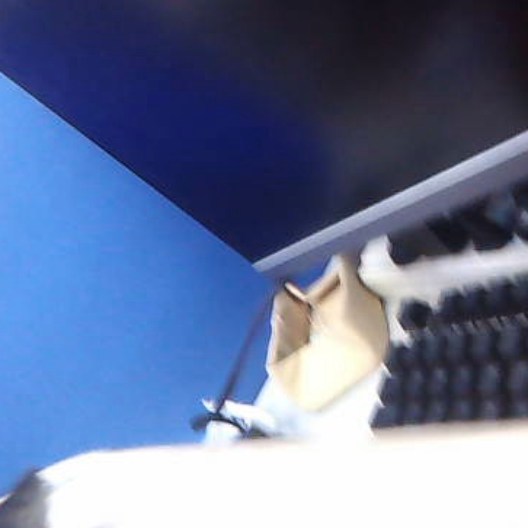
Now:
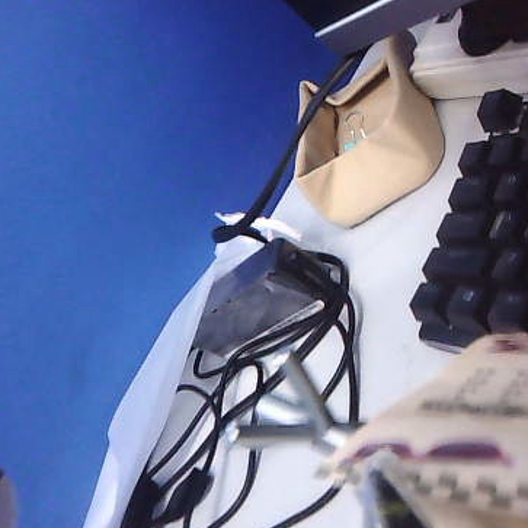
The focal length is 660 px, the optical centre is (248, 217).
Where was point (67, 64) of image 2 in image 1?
[79, 275]
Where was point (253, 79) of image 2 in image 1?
[238, 278]
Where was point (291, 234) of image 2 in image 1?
[266, 421]
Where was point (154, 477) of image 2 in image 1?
out of view
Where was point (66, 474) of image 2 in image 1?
out of view
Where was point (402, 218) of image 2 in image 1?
[356, 403]
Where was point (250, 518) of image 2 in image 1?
out of view
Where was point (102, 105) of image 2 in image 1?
[107, 307]
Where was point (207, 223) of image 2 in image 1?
[198, 407]
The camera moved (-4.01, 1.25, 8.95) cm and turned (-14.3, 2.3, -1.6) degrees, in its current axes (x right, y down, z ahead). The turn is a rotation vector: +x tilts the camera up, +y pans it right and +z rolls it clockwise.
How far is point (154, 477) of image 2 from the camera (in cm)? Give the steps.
In image 1: out of view, so can't triangulate
Estimated depth ≈ 46.1 cm
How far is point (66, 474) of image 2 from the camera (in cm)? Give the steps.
In image 1: out of view, so can't triangulate
Estimated depth ≈ 49.9 cm
